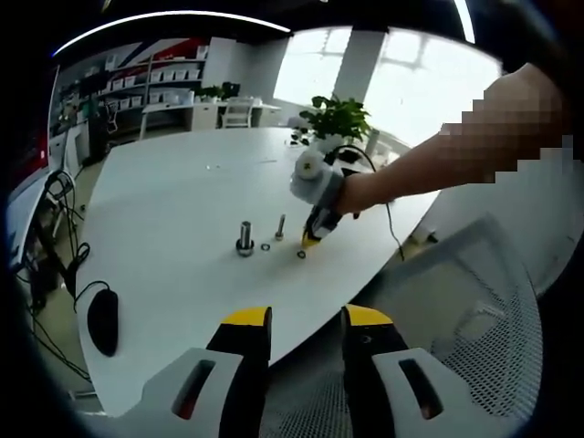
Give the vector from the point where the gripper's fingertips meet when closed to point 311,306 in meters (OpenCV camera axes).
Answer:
(0.017, 0.093, 0.183)

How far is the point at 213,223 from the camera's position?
0.403 m

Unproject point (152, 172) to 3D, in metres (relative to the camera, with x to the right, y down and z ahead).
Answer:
(-0.518, -0.171, 0.502)

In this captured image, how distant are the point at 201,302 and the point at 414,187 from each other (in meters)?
0.363

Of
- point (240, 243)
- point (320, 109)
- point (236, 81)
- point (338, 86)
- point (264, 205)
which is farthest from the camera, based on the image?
point (236, 81)

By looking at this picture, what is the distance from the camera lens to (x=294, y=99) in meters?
3.430

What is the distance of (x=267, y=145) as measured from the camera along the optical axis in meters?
0.910

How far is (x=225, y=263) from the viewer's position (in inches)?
13.03

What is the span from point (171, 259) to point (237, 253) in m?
0.135

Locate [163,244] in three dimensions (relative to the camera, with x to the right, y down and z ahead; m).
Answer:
(-0.282, 0.045, 0.316)

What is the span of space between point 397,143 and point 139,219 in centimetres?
277.3

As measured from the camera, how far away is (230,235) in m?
0.387

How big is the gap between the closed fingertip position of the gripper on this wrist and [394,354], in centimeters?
7.7

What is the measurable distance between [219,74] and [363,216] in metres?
5.449

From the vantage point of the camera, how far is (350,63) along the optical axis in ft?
7.546

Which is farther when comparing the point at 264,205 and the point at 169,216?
the point at 264,205

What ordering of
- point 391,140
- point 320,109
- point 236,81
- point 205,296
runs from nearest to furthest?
point 205,296 < point 320,109 < point 391,140 < point 236,81

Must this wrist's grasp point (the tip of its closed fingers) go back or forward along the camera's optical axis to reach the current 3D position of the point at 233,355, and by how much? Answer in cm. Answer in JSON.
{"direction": "back", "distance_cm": 6.6}

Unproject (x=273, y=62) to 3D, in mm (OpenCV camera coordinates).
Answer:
(-713, -3807, 3426)

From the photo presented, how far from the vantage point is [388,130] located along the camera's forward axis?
236.2cm

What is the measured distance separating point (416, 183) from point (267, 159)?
64.8 cm

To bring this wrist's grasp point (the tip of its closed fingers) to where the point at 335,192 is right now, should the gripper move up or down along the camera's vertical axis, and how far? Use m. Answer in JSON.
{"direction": "up", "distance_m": 0.095}

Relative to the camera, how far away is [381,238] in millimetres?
516

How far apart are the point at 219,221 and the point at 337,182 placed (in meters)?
0.283

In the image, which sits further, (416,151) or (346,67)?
(346,67)

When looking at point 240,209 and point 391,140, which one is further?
point 391,140

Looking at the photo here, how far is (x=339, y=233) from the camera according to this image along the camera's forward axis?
487 millimetres
